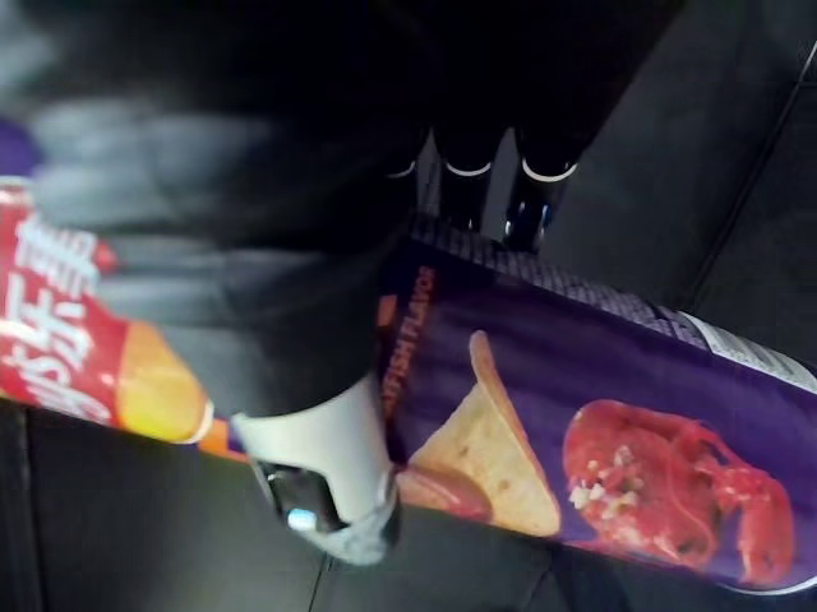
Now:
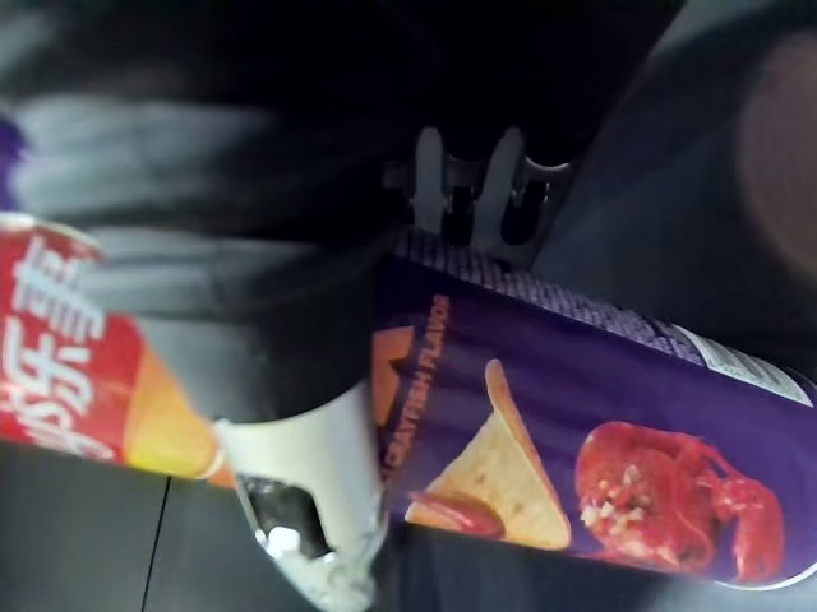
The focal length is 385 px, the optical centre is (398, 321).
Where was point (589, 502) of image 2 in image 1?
moved
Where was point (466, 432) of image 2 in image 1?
moved
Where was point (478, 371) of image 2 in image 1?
moved
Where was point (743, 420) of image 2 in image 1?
moved
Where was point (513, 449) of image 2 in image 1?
moved
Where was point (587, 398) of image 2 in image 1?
moved
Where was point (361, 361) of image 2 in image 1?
on the gripper
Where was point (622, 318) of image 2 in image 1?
on the gripper
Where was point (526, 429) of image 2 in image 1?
moved
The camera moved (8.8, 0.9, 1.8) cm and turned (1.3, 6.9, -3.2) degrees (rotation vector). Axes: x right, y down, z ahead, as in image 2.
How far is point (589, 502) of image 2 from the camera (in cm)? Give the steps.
In image 1: it moved, so can't triangulate
Depth by eye ≈ 8.9 cm
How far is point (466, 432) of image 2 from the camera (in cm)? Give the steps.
In image 1: it moved, so can't triangulate
Depth by eye ≈ 8.2 cm
